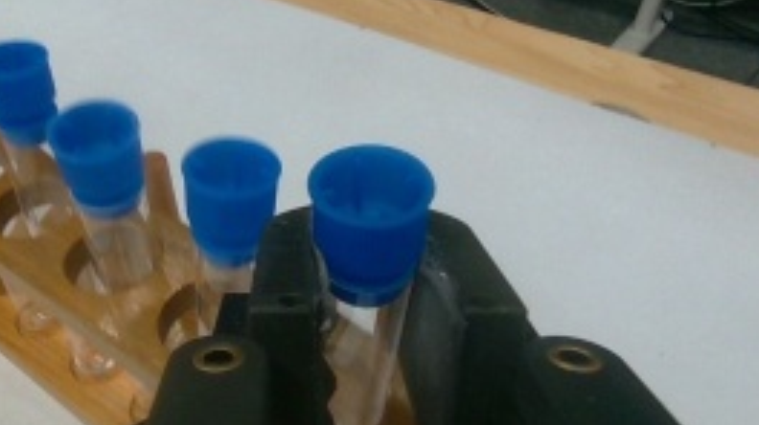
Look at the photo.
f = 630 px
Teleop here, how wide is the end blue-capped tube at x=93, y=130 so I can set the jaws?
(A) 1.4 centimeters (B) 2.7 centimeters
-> A
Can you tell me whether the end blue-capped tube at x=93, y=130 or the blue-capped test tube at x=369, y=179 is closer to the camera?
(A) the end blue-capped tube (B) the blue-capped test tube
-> B
